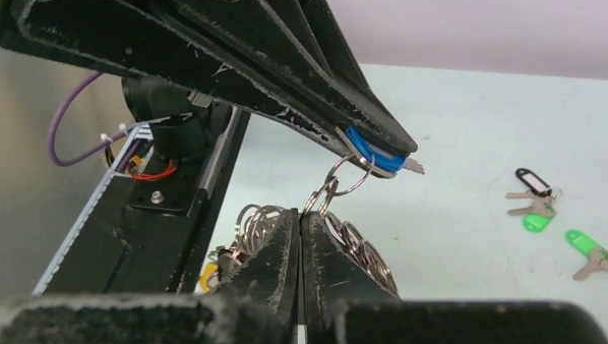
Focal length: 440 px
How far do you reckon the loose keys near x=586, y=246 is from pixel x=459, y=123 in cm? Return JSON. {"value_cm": 21.9}
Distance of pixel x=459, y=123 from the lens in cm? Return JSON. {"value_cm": 59.5}
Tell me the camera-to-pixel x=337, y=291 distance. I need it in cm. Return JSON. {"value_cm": 8.0}
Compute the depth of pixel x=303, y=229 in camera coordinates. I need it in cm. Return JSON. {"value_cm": 12.3}
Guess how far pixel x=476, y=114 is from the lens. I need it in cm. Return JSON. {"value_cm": 60.9}
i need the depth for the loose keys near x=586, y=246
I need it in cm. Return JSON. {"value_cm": 45.1}
